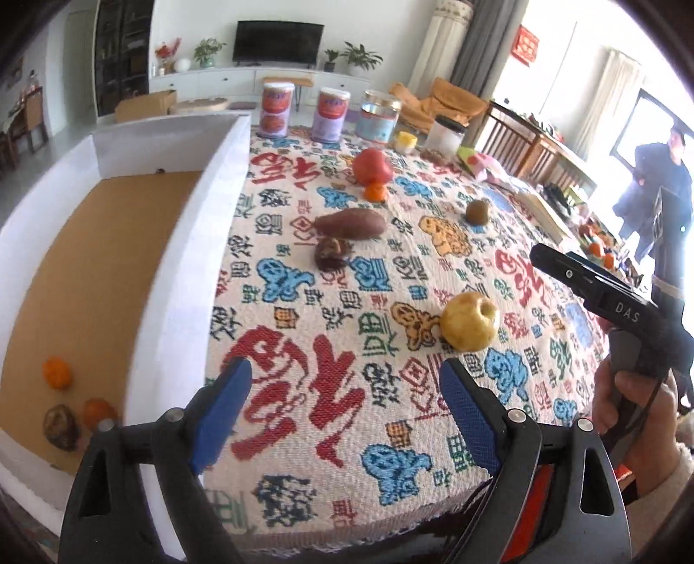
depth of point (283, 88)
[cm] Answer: Approx. 41 cm.
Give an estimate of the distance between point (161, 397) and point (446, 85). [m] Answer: Approx. 2.84 m.
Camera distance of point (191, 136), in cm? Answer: Approx. 31 cm.
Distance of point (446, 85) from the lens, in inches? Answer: Approx. 73 in.
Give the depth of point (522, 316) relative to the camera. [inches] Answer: Approx. 13 in.
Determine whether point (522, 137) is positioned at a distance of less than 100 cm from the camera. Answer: No.
